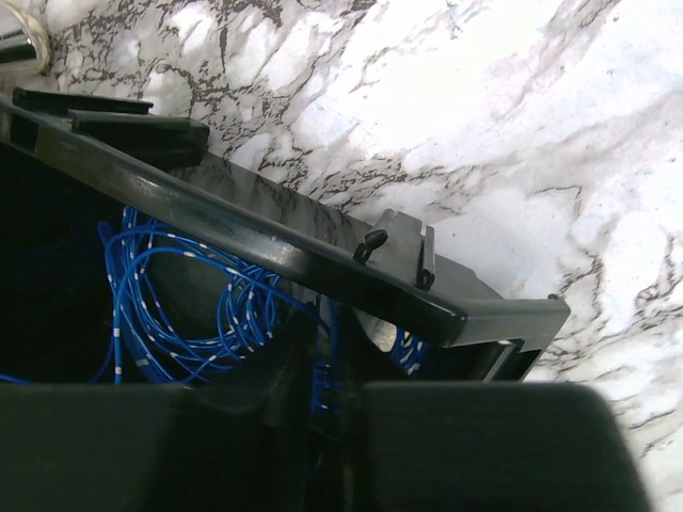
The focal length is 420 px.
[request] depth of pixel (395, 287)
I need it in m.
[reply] ~0.085 metres
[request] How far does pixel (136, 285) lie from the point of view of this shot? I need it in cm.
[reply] ~18.3 centimetres
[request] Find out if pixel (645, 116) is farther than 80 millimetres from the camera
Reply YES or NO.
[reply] YES
